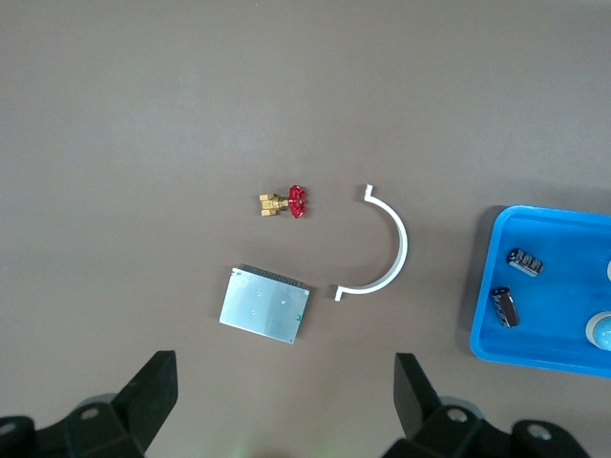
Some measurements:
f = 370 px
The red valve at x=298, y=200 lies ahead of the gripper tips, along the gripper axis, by 42 cm.
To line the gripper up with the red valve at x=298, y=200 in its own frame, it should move 1 cm left and 8 cm up.
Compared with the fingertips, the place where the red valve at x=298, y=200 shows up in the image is higher.
